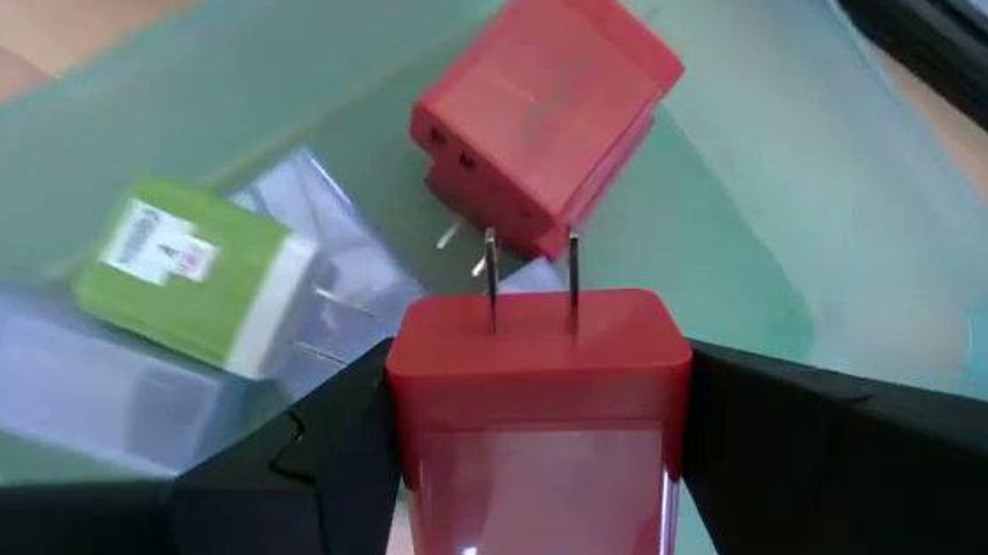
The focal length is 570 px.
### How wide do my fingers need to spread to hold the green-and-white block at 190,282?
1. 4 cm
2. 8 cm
1. 4 cm

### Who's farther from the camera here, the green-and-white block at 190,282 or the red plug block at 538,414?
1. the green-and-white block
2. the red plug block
1. the green-and-white block

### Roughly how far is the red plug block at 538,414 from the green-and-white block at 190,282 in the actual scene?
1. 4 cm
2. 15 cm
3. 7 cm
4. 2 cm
3. 7 cm

